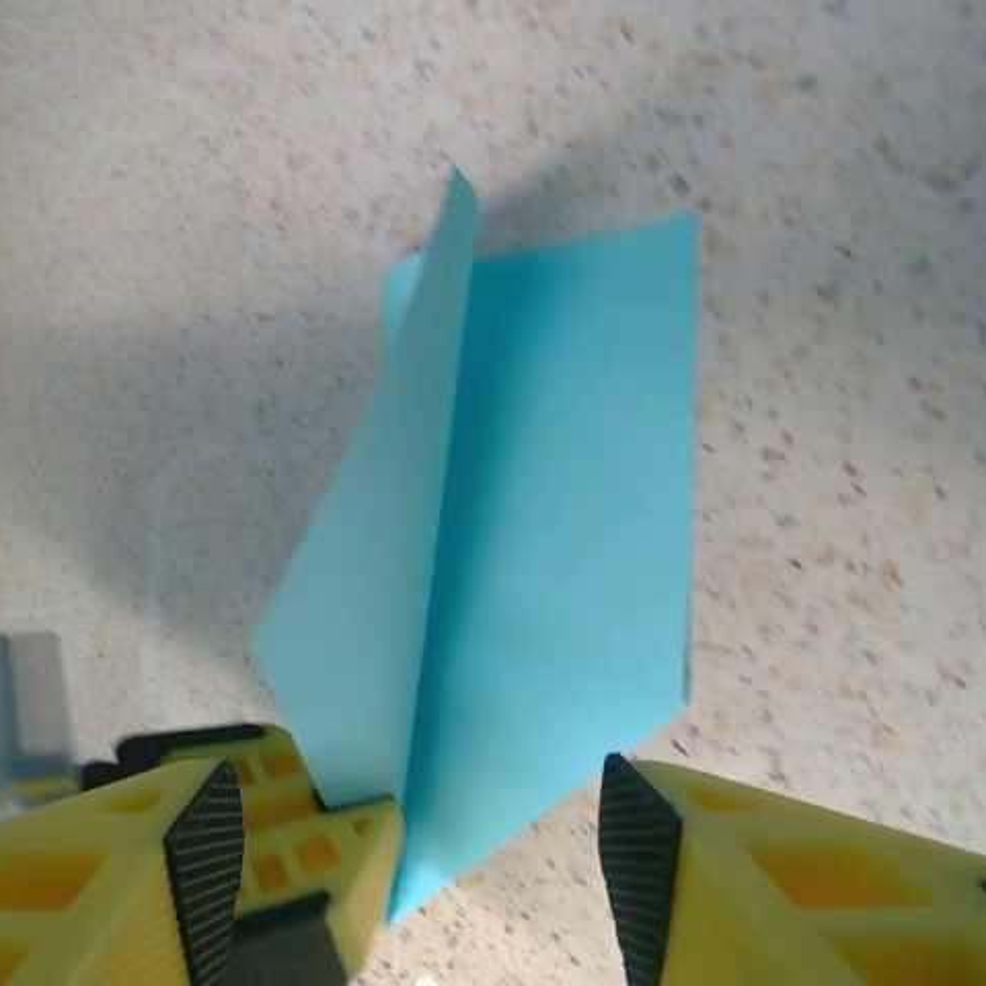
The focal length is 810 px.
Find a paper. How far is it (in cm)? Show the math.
Pixel: (481, 699)
Edges: (430, 894), (544, 251)
Apparent size = √((544 - 430)² + (894 - 251)²) = 653 px
True size ≈ 18.0 cm
Depth = focal length × true size / apparent size = 810 × 18.0 / 653 = 22.3 cm
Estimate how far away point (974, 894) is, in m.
0.060
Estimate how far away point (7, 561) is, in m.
0.526
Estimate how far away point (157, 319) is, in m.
0.349
